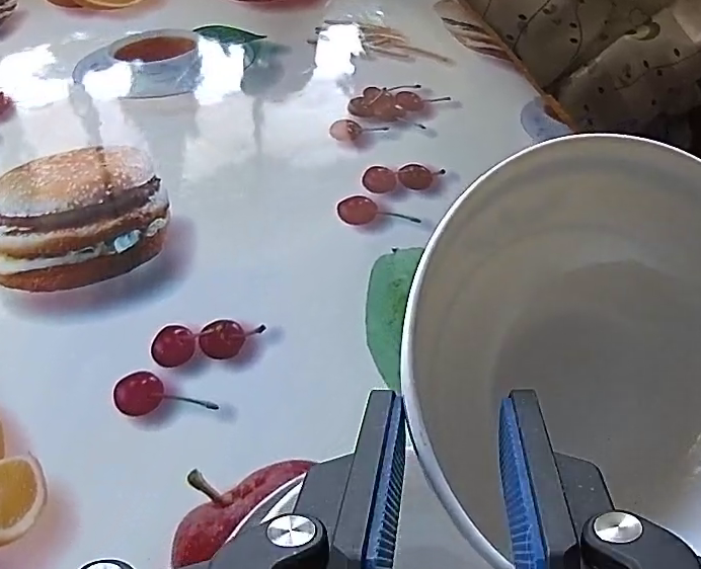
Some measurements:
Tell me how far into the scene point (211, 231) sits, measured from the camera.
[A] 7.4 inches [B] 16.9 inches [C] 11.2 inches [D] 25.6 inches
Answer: C
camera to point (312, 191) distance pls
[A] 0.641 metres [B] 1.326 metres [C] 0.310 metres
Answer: C
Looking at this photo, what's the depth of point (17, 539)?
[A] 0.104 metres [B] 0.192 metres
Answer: B
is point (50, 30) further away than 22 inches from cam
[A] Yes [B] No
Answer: B
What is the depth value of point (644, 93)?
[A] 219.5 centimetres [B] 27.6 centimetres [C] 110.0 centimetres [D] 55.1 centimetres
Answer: D
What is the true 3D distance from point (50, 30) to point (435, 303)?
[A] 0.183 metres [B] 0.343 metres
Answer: B
